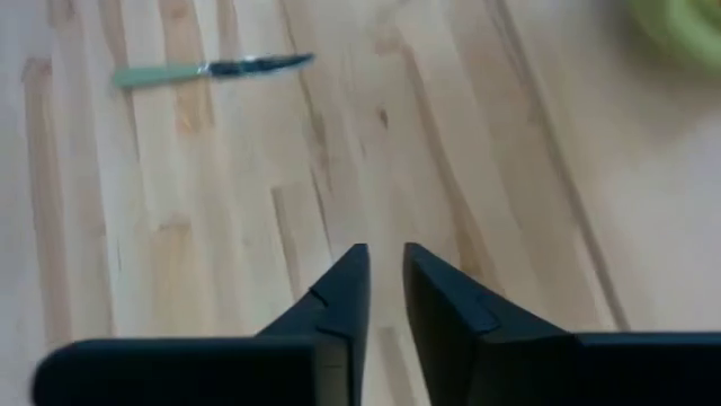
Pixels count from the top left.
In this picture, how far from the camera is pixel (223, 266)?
35.6 cm
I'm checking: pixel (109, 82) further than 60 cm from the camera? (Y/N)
N
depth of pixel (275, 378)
3.5 cm
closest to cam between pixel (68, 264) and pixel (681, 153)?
pixel (681, 153)
